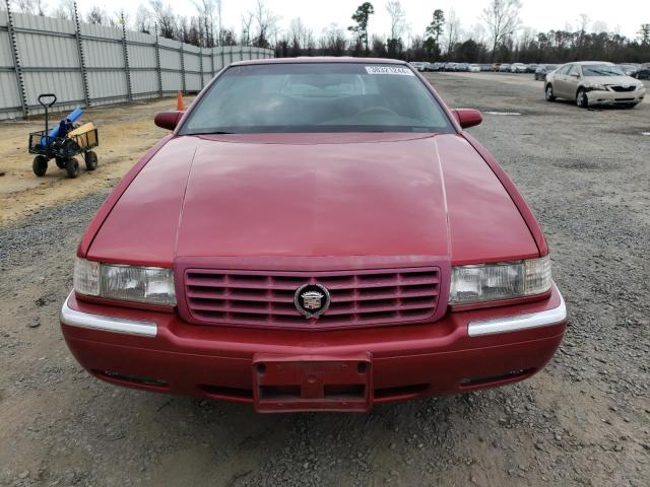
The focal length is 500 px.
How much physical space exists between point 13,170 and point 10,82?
7.30 metres

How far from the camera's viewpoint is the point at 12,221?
4984 millimetres

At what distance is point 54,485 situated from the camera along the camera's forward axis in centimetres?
183

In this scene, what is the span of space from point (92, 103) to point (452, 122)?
1648 cm

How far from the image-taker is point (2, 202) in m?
5.67

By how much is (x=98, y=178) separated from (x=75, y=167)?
312mm

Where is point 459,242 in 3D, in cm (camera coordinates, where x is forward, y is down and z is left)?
(179, 0, -48)

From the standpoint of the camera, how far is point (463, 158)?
95.0 inches

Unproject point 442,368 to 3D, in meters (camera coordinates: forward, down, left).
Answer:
(1.72, 0.43, -0.40)

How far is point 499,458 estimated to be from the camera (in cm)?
197

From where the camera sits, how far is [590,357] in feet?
8.63

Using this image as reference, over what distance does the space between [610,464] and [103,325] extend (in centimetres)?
196

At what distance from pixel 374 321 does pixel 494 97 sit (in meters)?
21.6

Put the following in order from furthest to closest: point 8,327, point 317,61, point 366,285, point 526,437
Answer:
1. point 317,61
2. point 8,327
3. point 526,437
4. point 366,285

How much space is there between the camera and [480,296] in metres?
1.79

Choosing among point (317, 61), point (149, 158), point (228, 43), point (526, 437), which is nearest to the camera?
point (526, 437)

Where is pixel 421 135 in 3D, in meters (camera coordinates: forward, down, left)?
(2.74, -0.59, -0.53)

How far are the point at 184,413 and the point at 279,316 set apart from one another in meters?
0.88

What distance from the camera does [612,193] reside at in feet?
19.8

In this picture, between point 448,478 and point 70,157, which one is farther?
point 70,157

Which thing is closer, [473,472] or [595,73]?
[473,472]

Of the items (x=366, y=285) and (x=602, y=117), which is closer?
(x=366, y=285)

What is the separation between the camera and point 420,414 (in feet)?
7.32
